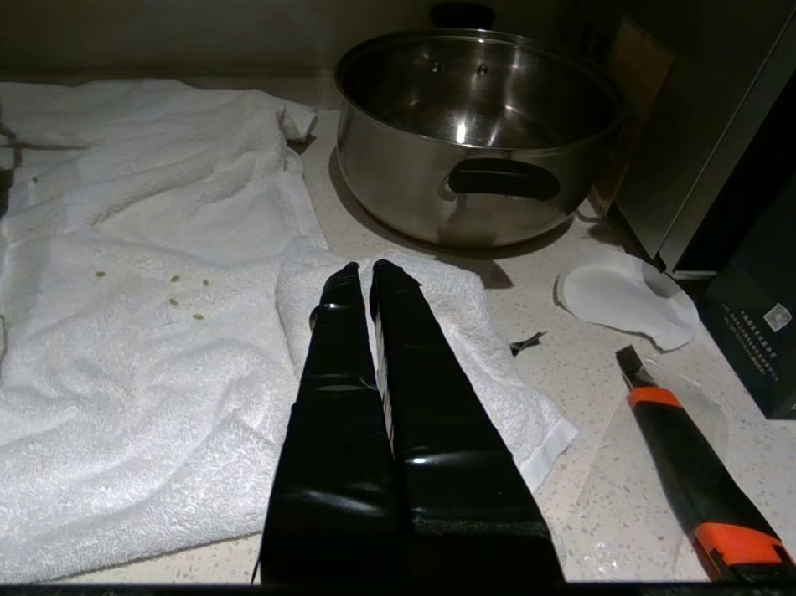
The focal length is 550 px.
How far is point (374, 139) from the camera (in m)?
0.43
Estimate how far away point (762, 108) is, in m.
0.34
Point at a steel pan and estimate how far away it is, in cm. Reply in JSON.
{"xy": [472, 126], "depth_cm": 56.9}
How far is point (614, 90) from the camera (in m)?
0.46
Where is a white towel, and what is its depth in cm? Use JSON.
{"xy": [127, 334], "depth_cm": 39.0}
